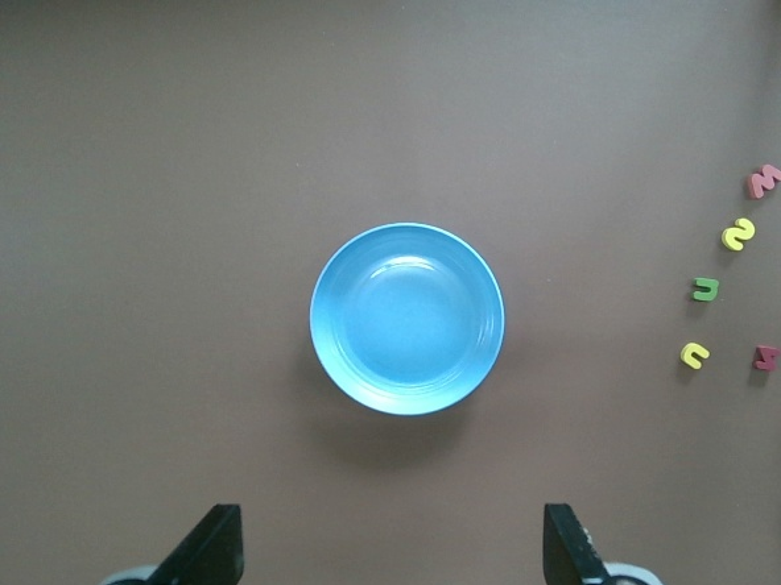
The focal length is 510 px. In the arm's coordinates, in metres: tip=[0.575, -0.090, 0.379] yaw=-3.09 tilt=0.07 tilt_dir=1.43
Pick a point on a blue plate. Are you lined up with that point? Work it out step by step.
Blue plate: at (406, 319)
Where the gripper would land: (421, 324)
Gap right in the image ≈ -0.015 m
Gap up in the image ≈ 0.006 m
Image right, in the arm's axes = (cos(yaw), sin(yaw)) = (cos(-3.09), sin(-3.09)) = (-0.999, -0.052)
Image up, in the arm's axes = (-sin(yaw), cos(yaw)) = (0.052, -0.999)
Move = gap right × image right + gap up × image up = -0.015 × (-0.999, -0.052) + 0.006 × (0.052, -0.999) = (0.015, -0.005) m
Target = tip + move = (0.575, -0.090) + (0.015, -0.005) = (0.590, -0.095) m
Distance to move = √(0.015² + (-0.005)²) = 0.016 m
Lined up (within 0.02 m)? 0.016 < 0.02, so yes
